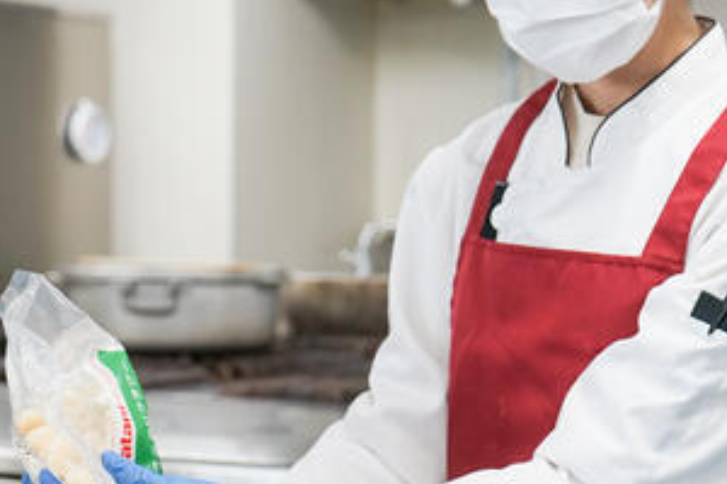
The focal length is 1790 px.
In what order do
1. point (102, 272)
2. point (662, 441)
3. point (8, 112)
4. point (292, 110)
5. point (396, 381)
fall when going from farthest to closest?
point (292, 110)
point (8, 112)
point (102, 272)
point (396, 381)
point (662, 441)

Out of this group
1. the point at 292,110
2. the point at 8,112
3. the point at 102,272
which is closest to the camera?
the point at 102,272

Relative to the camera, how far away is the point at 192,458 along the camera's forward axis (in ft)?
8.07

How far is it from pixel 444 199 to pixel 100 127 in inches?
166

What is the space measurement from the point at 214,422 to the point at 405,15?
427cm

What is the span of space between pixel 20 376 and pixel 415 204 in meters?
0.60

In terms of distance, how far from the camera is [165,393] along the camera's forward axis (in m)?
3.12

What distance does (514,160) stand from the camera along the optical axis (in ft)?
5.66

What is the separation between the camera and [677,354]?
4.66 ft

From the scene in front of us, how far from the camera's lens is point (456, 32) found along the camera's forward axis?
6.67 m

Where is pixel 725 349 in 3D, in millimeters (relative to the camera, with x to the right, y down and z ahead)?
(286, 85, 1420)

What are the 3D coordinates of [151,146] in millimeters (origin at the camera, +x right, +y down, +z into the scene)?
(-744, -336, 6285)

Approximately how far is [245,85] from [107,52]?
521mm

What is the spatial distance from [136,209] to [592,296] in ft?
15.9

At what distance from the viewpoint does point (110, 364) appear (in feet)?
4.27

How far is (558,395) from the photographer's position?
1581 mm

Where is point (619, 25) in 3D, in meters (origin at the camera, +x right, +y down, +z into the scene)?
(0.22, -0.19, 1.57)

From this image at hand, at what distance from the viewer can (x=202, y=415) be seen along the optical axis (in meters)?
2.82

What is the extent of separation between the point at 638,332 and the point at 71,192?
14.7 ft

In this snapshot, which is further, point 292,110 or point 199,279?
point 292,110

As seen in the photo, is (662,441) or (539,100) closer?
(662,441)

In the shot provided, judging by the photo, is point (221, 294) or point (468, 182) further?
point (221, 294)

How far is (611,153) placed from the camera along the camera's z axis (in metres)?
1.62
